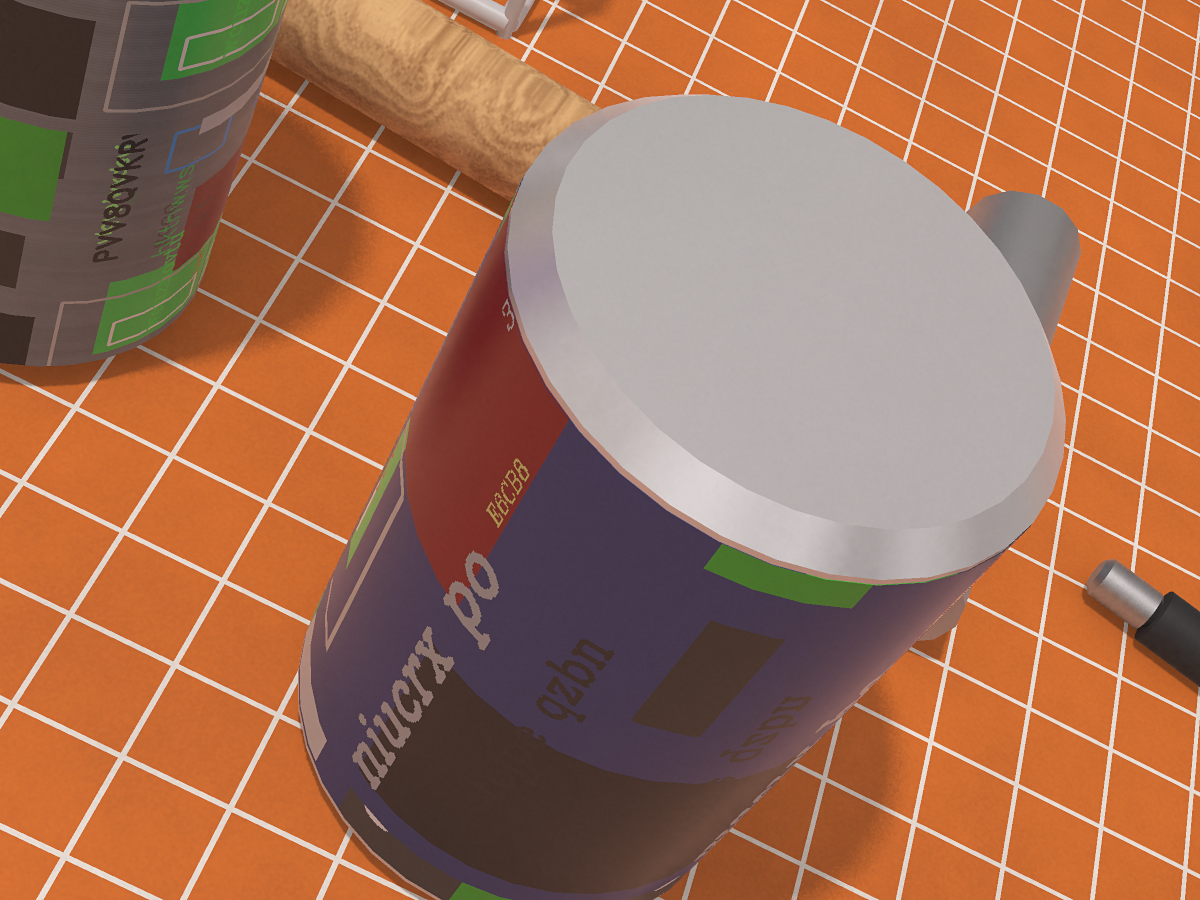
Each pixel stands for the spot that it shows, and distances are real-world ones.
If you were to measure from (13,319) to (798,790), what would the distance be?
15.1 centimetres

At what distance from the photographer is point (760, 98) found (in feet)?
1.376

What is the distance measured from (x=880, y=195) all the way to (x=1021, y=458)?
41 mm

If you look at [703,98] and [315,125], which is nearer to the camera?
[703,98]

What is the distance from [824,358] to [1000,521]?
2.7 centimetres

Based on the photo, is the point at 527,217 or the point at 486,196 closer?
the point at 527,217

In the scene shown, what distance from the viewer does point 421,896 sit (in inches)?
10.80

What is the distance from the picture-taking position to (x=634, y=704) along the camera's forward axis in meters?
0.222

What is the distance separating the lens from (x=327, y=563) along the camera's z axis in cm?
30.3

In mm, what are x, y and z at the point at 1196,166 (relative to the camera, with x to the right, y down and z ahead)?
(154, -73, 470)

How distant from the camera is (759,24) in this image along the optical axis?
17.18 inches

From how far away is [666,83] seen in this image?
410 mm

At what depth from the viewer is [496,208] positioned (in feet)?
1.203

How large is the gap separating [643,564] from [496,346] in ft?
0.100

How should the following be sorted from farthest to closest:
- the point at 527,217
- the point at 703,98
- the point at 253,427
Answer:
the point at 253,427
the point at 703,98
the point at 527,217

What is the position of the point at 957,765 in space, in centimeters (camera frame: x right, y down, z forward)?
(6.4, 5.7, 32.7)

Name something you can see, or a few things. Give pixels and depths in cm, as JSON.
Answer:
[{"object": "can", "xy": [670, 499], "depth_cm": 19.5}]

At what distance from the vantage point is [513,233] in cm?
21.0
